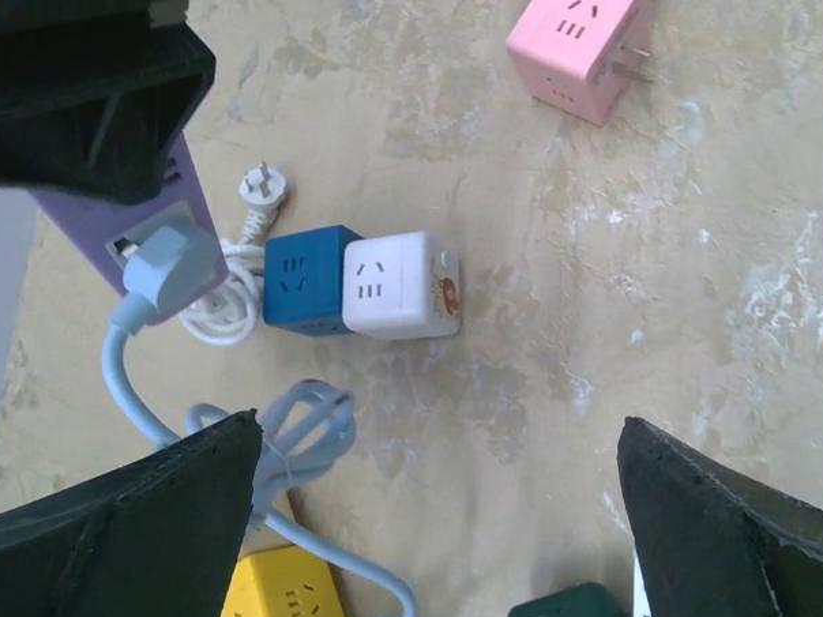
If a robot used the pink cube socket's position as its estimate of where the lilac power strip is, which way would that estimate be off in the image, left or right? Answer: right
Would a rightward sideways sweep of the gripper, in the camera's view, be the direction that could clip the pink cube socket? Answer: yes
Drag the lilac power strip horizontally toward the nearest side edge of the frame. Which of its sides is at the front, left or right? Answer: left
